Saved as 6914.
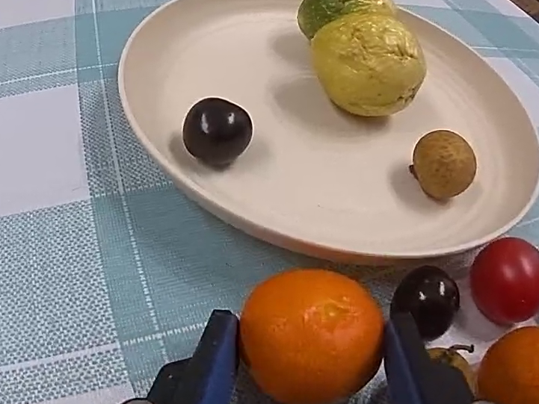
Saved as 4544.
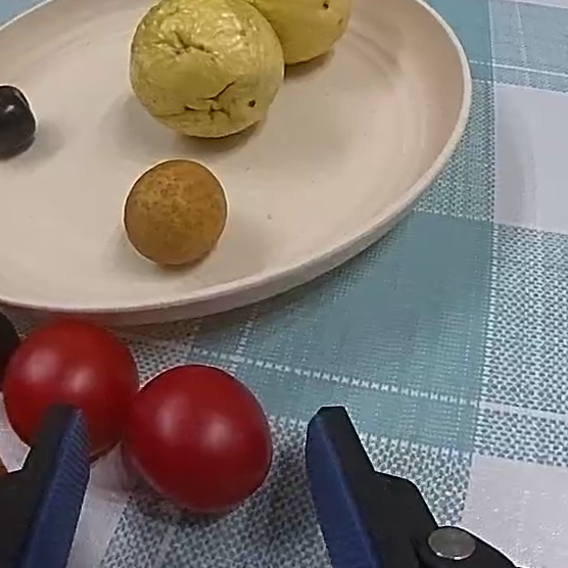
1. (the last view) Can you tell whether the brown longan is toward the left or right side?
left
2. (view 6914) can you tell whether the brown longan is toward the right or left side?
right
